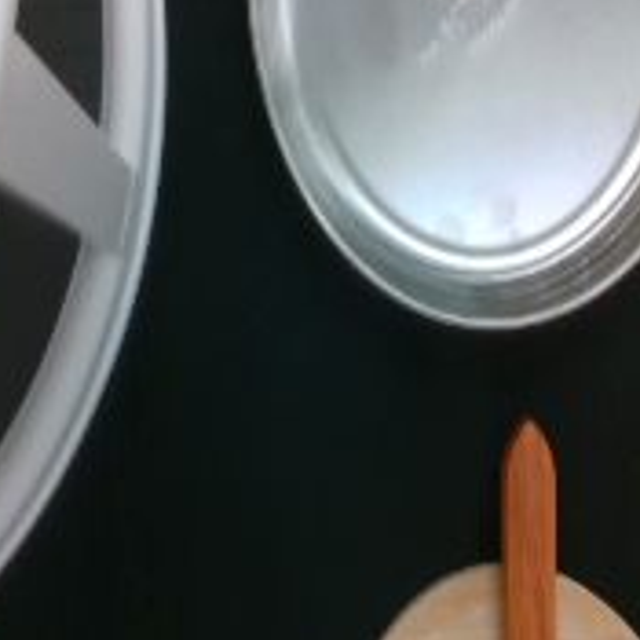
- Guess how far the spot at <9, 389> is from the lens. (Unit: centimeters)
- That's 30.4 centimeters.
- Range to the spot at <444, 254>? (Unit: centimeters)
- I'd estimate 31.4 centimeters.
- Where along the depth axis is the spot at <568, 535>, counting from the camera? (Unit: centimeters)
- I'd say 31.6 centimeters.
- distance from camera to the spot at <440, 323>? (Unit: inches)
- Looks like 12.5 inches.
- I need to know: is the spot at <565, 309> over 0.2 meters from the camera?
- Yes
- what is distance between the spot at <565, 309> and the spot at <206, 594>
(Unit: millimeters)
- I'd say 141 millimeters.
